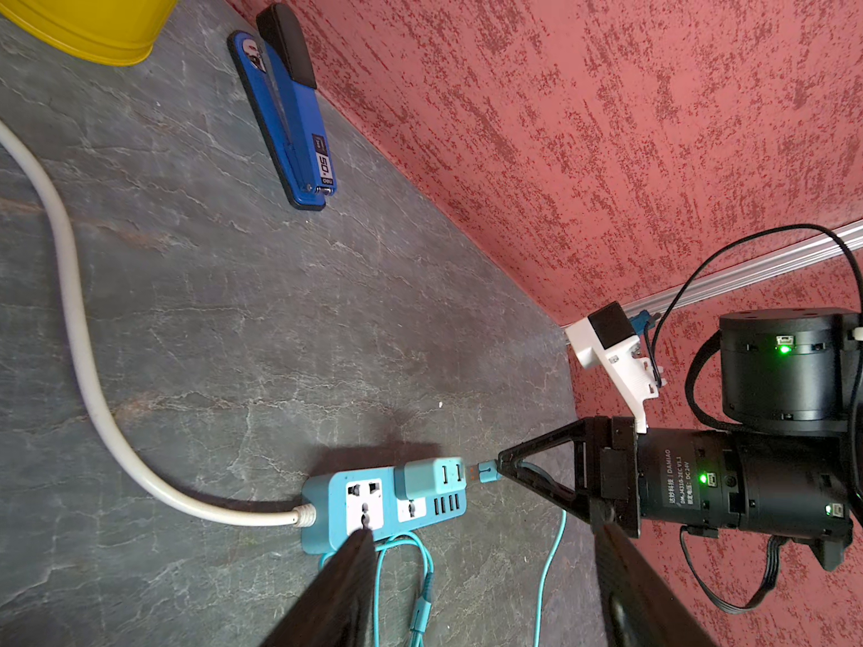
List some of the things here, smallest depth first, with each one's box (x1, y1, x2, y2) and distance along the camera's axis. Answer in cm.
- blue power strip: [301, 466, 467, 554], 26.7 cm
- blue stapler: [228, 3, 337, 210], 32.0 cm

